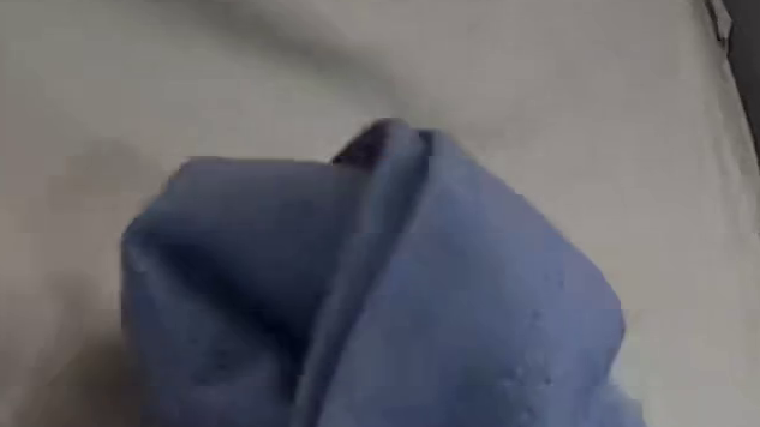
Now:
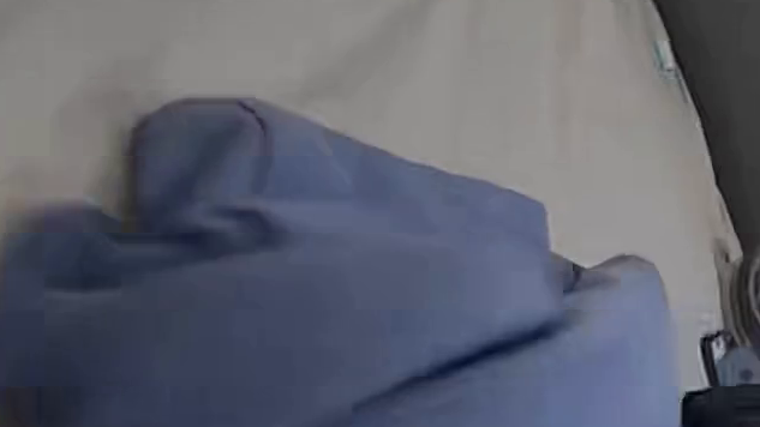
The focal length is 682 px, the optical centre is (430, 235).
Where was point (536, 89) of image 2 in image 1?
[733, 391]
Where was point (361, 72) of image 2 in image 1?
[686, 405]
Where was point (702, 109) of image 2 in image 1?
out of view
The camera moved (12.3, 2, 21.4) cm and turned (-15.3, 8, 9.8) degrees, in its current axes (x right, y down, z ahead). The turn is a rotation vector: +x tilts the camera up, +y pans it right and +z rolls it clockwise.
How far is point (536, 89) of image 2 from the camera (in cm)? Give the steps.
In image 1: (733, 391)
Lens distortion: too large to triangulate
Depth ≈ 32.8 cm
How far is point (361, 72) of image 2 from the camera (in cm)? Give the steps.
In image 1: (686, 405)
Lens distortion: too large to triangulate
Depth ≈ 19.5 cm
